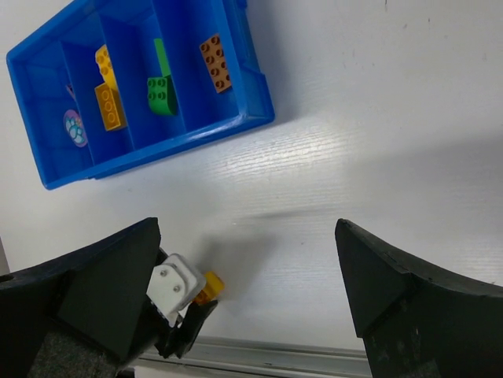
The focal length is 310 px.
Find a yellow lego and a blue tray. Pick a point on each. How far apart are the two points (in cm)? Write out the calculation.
Yellow lego: pixel (108, 100), depth ≈ 43.4 cm
Blue tray: pixel (55, 58), depth ≈ 44.8 cm
Offset in the image plane ≈ 10.9 cm
Depth offset = 44.8 − 43.4 = 1.4 cm
Total distance = √(offset in the image plane² + depth offset²) = √(10.9² + 1.4²) = 11.0 cm
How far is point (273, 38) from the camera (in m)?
0.348
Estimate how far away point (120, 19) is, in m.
0.392
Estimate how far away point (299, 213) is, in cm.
36.9
